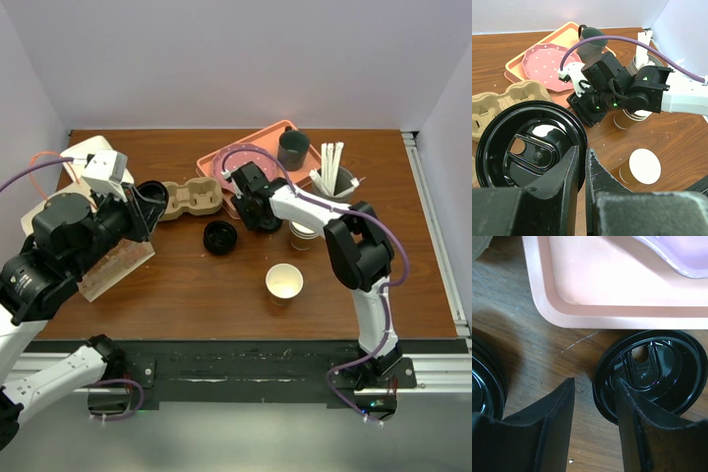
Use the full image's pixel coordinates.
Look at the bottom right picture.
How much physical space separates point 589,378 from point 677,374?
0.242 feet

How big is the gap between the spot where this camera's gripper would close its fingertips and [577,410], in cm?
4.3

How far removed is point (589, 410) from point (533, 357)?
0.07 meters

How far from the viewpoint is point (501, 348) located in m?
0.15

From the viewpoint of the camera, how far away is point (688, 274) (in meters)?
0.10

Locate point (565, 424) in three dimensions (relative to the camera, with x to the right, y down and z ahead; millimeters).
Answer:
(-13, 39, 107)

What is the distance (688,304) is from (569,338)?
0.289 ft

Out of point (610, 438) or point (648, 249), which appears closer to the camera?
point (648, 249)

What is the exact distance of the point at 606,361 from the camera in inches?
5.73

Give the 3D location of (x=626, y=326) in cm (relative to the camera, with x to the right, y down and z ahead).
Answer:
(2.1, -1.6, 11.1)

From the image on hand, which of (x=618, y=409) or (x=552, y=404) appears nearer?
(x=552, y=404)

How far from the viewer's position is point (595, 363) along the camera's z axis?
0.16 metres

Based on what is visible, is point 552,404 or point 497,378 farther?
point 497,378

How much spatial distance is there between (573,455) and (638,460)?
5.84 inches

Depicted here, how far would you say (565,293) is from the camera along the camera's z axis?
0.12 metres

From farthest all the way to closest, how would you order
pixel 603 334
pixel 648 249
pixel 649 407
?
pixel 603 334 → pixel 648 249 → pixel 649 407

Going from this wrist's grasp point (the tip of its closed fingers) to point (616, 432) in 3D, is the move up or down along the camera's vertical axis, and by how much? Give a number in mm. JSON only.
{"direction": "down", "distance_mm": 57}

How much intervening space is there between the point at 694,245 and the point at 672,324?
1.75 inches

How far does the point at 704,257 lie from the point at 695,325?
0.04m

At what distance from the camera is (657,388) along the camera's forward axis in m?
0.16

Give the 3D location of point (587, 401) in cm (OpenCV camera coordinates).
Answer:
(-0.2, 4.3, 17.3)

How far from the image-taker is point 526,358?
0.506 ft

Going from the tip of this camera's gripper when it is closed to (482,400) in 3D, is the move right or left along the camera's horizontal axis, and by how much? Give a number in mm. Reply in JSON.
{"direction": "left", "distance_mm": 72}

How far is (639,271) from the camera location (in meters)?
0.12

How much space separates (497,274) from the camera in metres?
0.13

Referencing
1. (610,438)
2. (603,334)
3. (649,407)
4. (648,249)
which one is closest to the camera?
(649,407)

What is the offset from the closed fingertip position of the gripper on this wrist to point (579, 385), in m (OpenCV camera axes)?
(-0.012, 0.007, 0.017)
